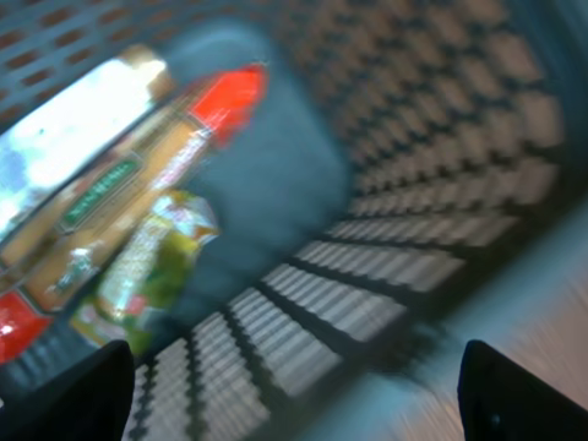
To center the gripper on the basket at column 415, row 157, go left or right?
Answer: Right
